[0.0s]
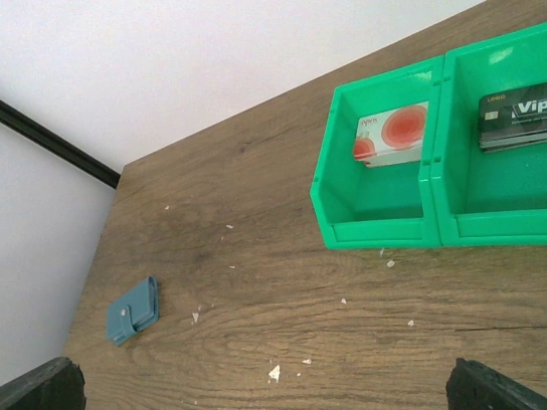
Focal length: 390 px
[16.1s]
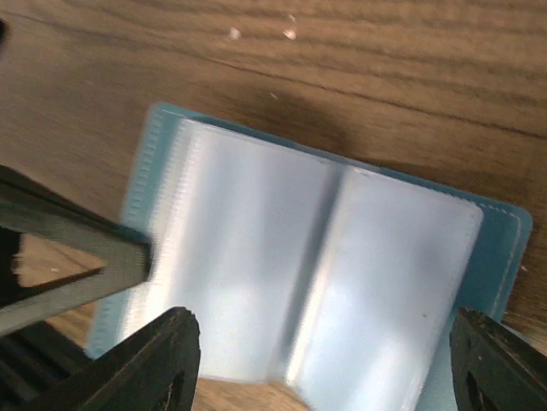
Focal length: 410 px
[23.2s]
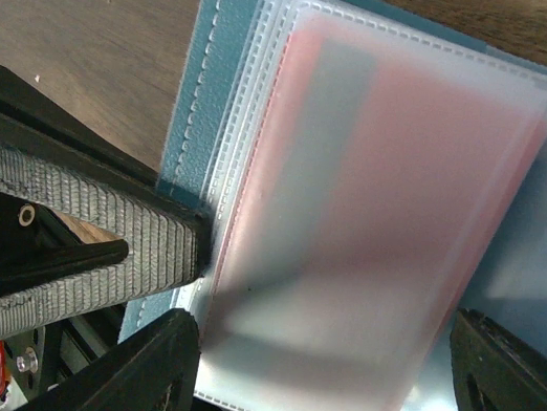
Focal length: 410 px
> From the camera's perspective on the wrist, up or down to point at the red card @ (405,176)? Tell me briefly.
I'd say up.
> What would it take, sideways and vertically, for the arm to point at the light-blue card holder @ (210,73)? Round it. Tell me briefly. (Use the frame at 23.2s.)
I'd say 1 inch to the left and 2 inches up.
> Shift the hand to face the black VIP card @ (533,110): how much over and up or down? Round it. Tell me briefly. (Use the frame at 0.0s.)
Shift 10 inches to the right and 1 inch up.
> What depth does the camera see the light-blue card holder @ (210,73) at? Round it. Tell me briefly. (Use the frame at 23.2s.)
The light-blue card holder @ (210,73) sits about 3 inches away.
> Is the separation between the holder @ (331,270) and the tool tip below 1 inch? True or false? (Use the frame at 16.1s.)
false
